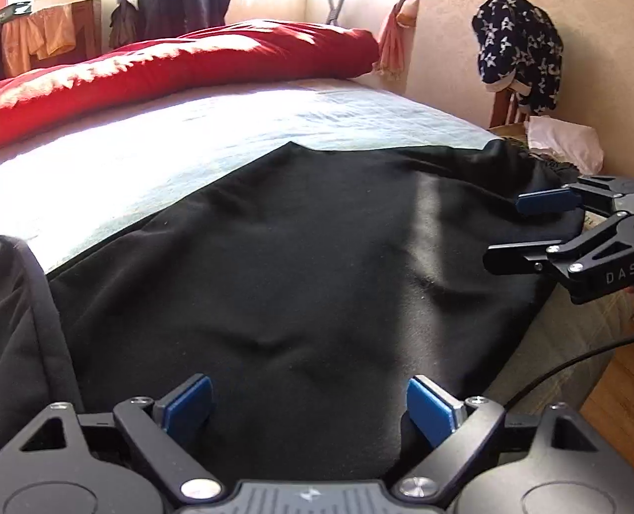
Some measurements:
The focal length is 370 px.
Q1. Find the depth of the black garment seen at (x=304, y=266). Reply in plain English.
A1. Looking through the camera, the black garment seen at (x=304, y=266) is about 0.221 meters away.

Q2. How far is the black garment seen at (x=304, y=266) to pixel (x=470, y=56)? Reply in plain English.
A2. distance from the black garment seen at (x=304, y=266) to pixel (x=470, y=56) is roughly 1.747 meters

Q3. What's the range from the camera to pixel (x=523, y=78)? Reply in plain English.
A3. Relative to the camera, pixel (x=523, y=78) sits at a depth of 1.051 meters.

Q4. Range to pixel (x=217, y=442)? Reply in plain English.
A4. The z-distance from the camera to pixel (x=217, y=442) is 0.132 meters.

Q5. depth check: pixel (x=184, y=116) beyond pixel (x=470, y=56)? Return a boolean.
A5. False

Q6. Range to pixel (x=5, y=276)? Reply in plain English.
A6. The camera is separated from pixel (x=5, y=276) by 0.186 meters.

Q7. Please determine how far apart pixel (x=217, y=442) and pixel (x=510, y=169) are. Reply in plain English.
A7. Between pixel (x=217, y=442) and pixel (x=510, y=169), the distance is 0.393 meters.

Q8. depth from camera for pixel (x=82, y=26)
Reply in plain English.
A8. Pixel (x=82, y=26) lies at roughly 1.236 meters from the camera.

